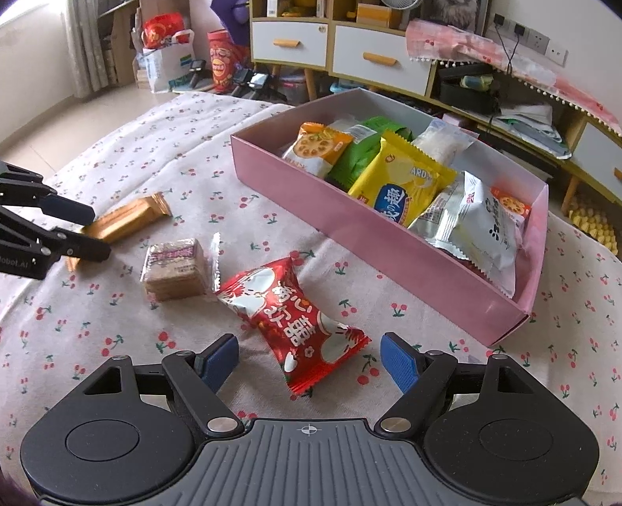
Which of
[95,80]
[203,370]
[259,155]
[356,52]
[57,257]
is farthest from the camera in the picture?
[95,80]

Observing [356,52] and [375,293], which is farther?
[356,52]

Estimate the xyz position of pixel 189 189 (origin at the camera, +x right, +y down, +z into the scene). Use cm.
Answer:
(-11.3, -6.0, 25.4)

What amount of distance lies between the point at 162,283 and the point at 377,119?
237 mm

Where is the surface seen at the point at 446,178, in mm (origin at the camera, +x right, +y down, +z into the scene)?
(105, -59, 208)

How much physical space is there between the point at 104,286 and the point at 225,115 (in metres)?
0.293

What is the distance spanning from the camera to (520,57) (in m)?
0.623

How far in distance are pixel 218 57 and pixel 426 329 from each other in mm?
1561

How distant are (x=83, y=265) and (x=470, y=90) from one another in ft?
3.428

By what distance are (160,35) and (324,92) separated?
1.046 m

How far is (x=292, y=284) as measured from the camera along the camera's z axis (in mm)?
174

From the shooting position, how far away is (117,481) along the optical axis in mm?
31

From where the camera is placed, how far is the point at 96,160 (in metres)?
0.307

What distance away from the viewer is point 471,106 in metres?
0.788

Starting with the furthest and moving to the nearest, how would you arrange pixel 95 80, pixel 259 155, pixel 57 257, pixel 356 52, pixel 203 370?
pixel 95 80, pixel 356 52, pixel 259 155, pixel 57 257, pixel 203 370

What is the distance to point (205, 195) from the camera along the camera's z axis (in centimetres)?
24.9

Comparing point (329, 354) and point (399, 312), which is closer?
point (329, 354)

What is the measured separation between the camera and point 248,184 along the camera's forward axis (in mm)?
251

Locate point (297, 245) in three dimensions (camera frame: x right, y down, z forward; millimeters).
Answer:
(-10, -5, 212)

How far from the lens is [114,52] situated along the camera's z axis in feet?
4.901

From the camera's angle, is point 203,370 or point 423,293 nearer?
point 203,370

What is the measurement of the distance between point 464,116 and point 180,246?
1048mm

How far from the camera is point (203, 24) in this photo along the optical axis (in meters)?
1.305
